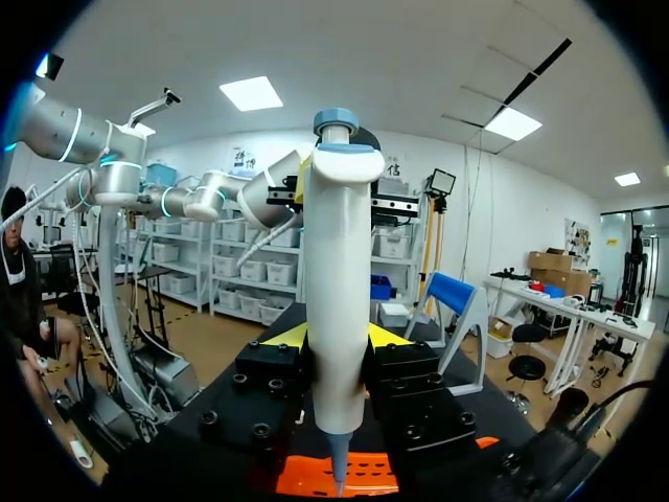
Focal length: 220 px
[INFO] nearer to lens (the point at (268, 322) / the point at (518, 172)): The point at (268, 322).
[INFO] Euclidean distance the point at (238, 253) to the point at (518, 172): 4.4 m.
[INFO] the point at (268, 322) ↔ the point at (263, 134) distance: 2.6 m.
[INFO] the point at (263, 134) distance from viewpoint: 2.8 m.
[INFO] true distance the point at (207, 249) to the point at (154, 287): 1.3 m.
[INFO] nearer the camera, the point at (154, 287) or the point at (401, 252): The point at (401, 252).
